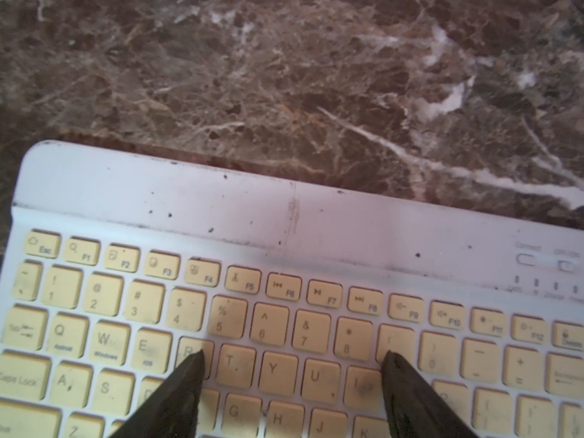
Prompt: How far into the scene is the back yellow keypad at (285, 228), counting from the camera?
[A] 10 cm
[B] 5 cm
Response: A

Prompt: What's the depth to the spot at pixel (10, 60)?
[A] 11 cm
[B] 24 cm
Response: A

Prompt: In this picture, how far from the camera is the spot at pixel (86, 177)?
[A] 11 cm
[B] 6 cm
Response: A

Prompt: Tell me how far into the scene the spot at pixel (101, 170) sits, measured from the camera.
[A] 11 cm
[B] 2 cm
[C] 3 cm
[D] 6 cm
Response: A

